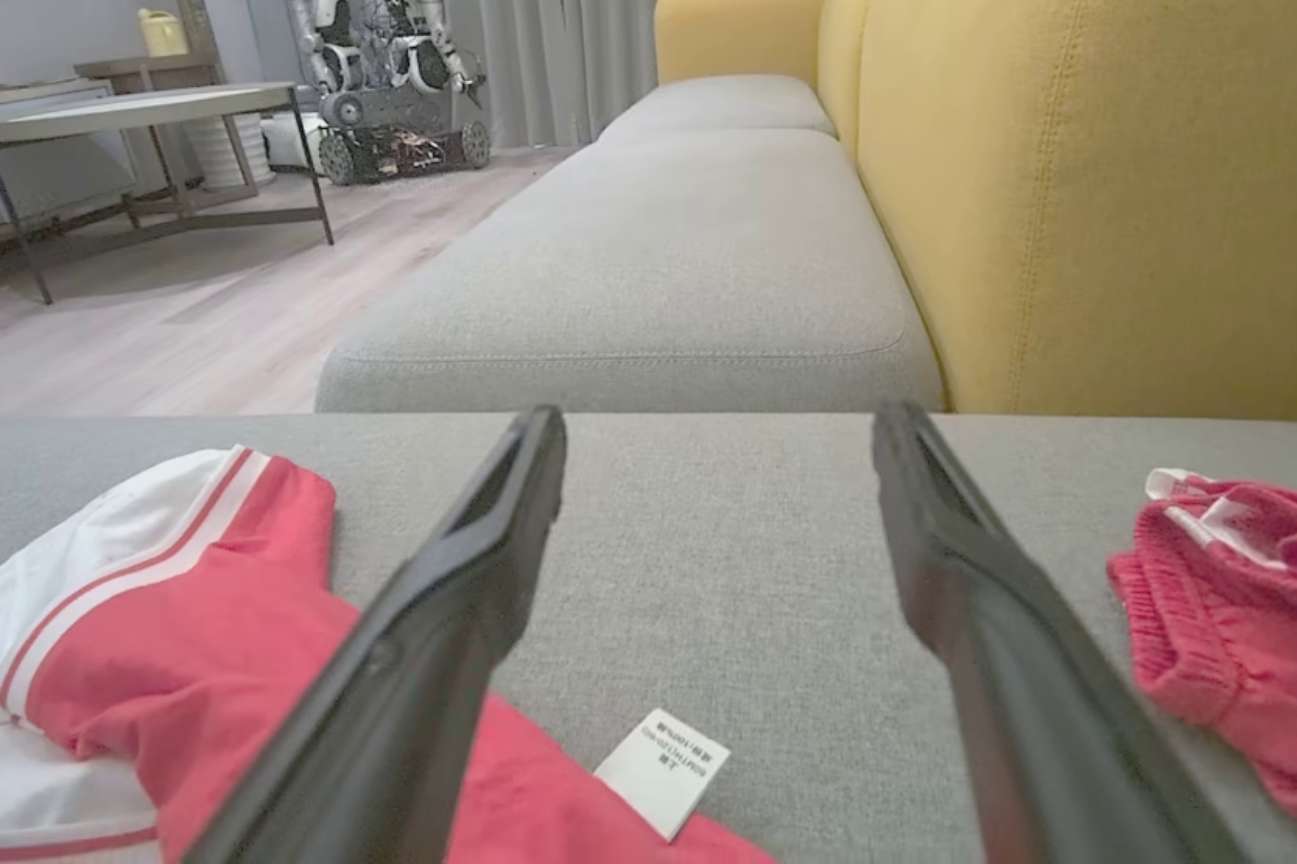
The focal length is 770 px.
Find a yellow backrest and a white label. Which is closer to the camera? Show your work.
Yellow backrest: pixel (1181, 59), depth ≈ 46.0 cm
White label: pixel (662, 768), depth ≈ 21.1 cm
Depths: 21.1 < 46.0
Closer to the camera: white label
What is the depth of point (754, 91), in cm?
222.7
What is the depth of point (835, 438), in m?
0.430
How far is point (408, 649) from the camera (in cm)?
7.0
